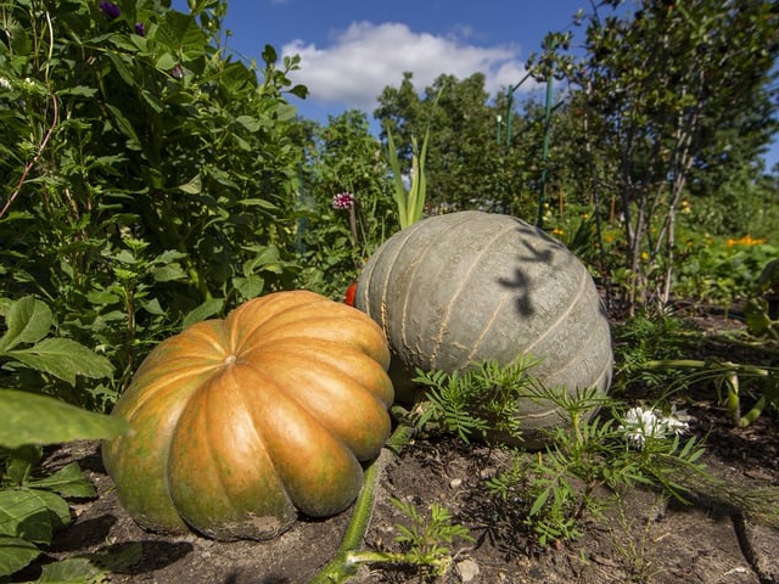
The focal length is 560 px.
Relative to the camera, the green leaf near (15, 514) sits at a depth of 57 cm.
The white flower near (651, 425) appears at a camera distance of 73 cm.
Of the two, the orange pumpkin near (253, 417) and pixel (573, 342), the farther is pixel (573, 342).
